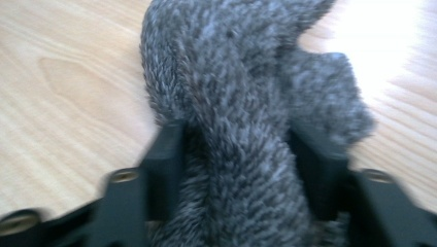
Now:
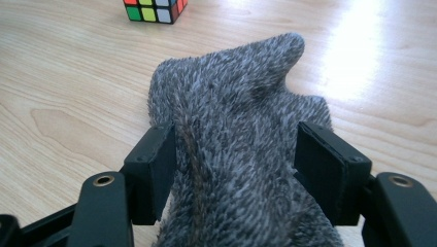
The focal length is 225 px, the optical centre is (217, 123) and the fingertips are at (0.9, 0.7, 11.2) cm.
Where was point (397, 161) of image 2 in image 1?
out of view
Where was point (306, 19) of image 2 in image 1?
out of view
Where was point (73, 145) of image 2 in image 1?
[93, 110]
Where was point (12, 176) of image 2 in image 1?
[18, 141]
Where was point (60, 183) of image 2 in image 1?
[77, 157]
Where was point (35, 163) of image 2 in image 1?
[46, 127]
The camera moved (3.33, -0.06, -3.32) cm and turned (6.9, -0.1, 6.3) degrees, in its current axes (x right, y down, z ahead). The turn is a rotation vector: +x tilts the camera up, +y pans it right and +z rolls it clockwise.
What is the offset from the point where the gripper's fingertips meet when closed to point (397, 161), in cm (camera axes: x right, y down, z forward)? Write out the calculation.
Same point in image 1: out of view, so can't triangulate
Estimated depth ≈ 14.3 cm
Right of the camera = (x - centre x) * depth / focal length = (397 - 217) * 14.3 / 225 = 11.4 cm
Down from the camera = (y - centre y) * depth / focal length = (161 - 123) * 14.3 / 225 = 2.4 cm
From the fingertips = (right, down, depth) - fingertips = (11.4, 2.4, 14.3) - (0.9, 0.7, 11.2) = (10.5, 1.7, 3.1) cm
If I closed now, would that point be between the fingertips? no
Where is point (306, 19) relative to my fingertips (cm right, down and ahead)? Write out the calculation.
Same point in image 1: out of view, so can't triangulate
Estimated depth ≈ 25.5 cm
Right of the camera ≈ 10.2 cm
Down from the camera ≈ -12.0 cm
From the fingertips = (right, down, depth) - fingertips = (10.2, -12.0, 25.5) - (0.9, 0.7, 11.2) = (9.3, -12.7, 14.3) cm
If I closed now, would that point be between the fingertips? no
